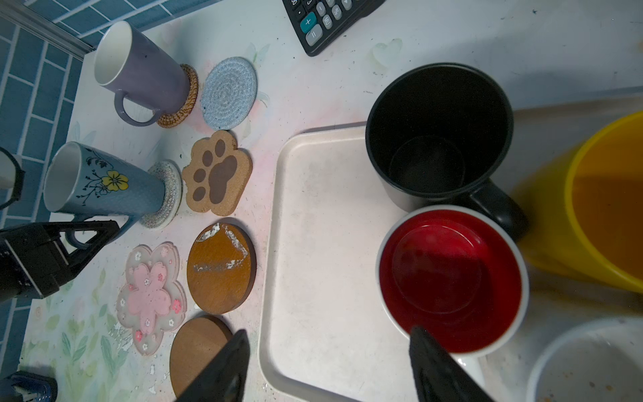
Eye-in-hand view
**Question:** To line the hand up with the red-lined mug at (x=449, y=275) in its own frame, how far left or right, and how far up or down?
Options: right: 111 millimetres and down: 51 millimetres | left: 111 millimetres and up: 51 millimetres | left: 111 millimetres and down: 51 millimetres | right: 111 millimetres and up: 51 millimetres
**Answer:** right: 111 millimetres and down: 51 millimetres

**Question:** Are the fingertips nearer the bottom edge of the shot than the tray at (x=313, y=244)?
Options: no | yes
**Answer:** yes

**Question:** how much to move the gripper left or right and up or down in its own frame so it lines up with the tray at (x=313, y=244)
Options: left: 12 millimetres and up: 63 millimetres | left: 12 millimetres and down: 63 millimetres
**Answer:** left: 12 millimetres and down: 63 millimetres

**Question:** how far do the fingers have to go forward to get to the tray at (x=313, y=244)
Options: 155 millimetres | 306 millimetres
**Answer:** 155 millimetres

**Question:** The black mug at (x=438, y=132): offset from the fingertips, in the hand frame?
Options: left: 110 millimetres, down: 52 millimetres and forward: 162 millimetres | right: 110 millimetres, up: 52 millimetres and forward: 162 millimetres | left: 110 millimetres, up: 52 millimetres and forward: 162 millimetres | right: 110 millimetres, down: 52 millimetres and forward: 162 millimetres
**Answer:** right: 110 millimetres, up: 52 millimetres and forward: 162 millimetres

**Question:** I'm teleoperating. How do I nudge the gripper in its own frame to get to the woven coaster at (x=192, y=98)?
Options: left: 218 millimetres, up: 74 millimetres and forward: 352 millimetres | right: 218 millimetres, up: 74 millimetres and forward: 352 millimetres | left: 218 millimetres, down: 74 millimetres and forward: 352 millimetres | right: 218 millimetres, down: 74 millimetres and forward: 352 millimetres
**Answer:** left: 218 millimetres, up: 74 millimetres and forward: 352 millimetres

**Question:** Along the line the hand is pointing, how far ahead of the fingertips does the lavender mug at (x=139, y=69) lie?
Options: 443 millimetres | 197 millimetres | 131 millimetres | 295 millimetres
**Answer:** 295 millimetres

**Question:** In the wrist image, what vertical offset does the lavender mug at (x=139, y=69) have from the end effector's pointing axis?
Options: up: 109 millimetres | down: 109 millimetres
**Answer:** up: 109 millimetres

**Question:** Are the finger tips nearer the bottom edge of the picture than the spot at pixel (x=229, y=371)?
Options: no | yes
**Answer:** no

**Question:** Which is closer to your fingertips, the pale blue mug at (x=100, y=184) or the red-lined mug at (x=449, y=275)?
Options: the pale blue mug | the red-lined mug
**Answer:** the red-lined mug

